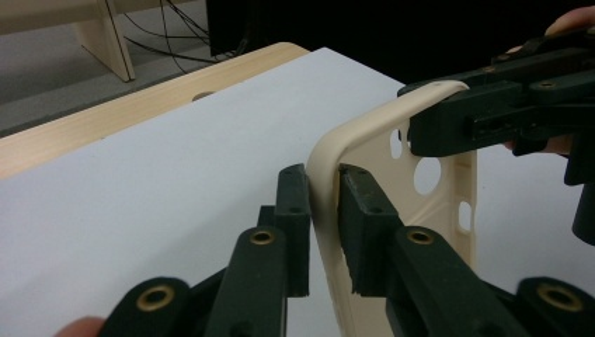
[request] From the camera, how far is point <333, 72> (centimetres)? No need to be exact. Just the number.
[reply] 49
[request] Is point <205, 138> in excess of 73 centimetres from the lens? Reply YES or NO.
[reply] NO
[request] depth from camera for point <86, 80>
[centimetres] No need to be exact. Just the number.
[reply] 156
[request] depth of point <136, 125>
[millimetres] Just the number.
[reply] 354
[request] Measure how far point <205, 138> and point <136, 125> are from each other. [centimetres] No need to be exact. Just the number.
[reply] 8
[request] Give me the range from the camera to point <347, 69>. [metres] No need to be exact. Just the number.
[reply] 0.50
